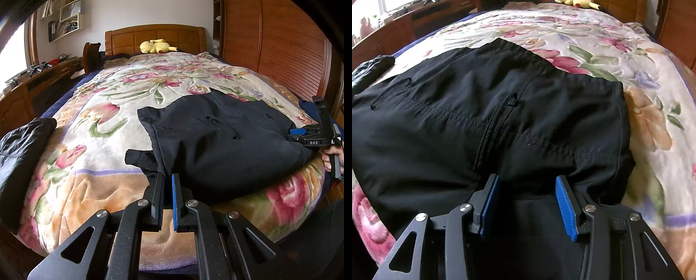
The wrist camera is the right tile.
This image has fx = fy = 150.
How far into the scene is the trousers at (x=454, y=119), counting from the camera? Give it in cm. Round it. The trousers at (x=454, y=119) sits about 16 centimetres away.
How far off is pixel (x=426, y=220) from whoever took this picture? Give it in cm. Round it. I'd say 6 centimetres.
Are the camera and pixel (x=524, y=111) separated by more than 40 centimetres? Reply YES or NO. NO
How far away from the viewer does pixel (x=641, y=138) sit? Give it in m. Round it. It's 0.17 metres away.
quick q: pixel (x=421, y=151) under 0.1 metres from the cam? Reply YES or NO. NO
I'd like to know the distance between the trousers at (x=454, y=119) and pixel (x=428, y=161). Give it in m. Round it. Approximately 0.06 metres.
